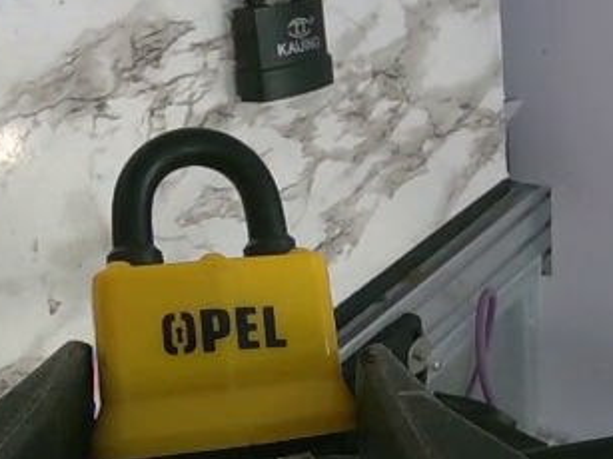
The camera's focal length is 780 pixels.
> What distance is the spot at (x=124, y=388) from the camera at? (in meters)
0.130 m
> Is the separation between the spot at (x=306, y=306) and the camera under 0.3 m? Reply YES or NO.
YES
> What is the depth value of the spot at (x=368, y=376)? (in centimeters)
12.3 cm
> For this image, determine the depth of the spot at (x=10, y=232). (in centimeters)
34.0 cm
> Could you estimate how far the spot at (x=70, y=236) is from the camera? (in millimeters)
363 mm
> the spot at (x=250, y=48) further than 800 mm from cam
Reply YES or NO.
NO
